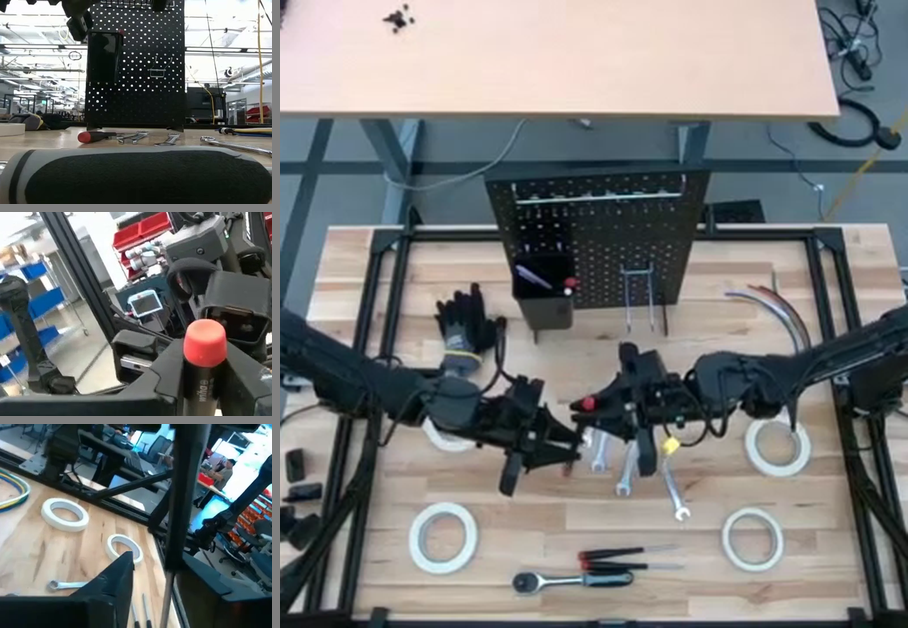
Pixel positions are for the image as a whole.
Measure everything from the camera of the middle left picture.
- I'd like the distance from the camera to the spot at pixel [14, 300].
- 25.1 inches
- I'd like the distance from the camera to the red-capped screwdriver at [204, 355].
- 2.9 inches
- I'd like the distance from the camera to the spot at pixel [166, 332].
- 103.7 inches
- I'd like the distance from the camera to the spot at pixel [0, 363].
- 129.9 inches
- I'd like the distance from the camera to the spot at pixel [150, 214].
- 154.8 inches
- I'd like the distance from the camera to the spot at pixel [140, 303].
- 94.7 inches
